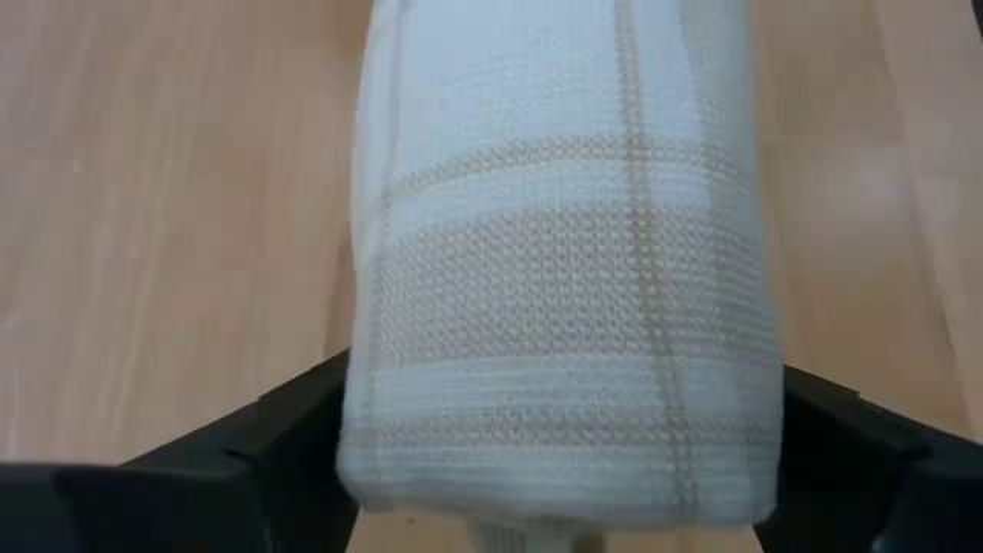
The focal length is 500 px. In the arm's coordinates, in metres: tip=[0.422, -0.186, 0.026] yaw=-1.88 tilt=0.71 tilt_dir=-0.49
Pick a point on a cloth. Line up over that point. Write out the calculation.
Cloth: at (564, 392)
Spot straight below the gripper: (541, 368)
Offset right in the image: about -0.006 m (measured in the arm's xy plane; from this camera angle, the point appears right of the landing spot)
Offset up in the image: about -0.010 m
Image right, in the arm's axes = (cos(yaw), sin(yaw)) = (cos(-1.88), sin(-1.88)) = (-0.304, -0.953)
Image up, in the arm's axes = (-sin(yaw), cos(yaw)) = (0.953, -0.304)
Move = offset right * image right + offset up * image up = -0.006 * (-0.304, -0.953) + (-0.010) * (0.953, -0.304) = (-0.008, 0.009) m
Target = tip + move = (0.422, -0.186) + (-0.008, 0.009) = (0.414, -0.177) m
Distance to move = sqrt((-0.008)^2 + 0.009^2) = 0.012 m
Lined up to begin with (within 0.02 m)? 0.012 < 0.02, so yes
